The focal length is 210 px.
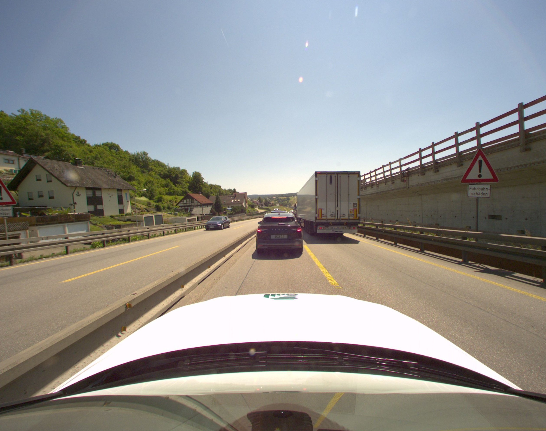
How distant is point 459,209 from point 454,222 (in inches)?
37.2

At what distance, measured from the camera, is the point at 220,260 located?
21.5 ft

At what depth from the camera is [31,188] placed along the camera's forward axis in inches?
1463

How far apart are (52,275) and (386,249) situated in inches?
445

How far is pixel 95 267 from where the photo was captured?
696 cm

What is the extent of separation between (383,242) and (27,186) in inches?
2170

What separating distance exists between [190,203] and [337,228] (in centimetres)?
7410

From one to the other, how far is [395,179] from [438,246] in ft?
30.4

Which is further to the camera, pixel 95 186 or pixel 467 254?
pixel 95 186

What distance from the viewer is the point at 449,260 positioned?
649 centimetres

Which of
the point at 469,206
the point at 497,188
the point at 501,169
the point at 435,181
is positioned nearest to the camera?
the point at 501,169

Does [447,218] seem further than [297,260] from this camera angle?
Yes

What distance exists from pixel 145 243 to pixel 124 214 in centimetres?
3889

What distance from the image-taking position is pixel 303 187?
59.7 feet

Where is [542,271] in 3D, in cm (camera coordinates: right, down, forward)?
(664, 136, 500)

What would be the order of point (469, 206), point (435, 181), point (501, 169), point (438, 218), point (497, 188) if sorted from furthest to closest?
point (438, 218)
point (435, 181)
point (469, 206)
point (497, 188)
point (501, 169)

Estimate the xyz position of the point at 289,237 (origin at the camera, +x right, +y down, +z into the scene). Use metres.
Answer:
(0.60, 0.75, 7.36)

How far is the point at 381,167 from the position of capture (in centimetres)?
1799

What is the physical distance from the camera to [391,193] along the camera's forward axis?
17558 mm

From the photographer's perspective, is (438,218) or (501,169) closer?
(501,169)

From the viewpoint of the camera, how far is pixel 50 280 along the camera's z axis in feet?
18.3

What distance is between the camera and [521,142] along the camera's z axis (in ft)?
24.2

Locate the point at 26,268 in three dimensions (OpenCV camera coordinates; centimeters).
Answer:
(-812, 172, 718)
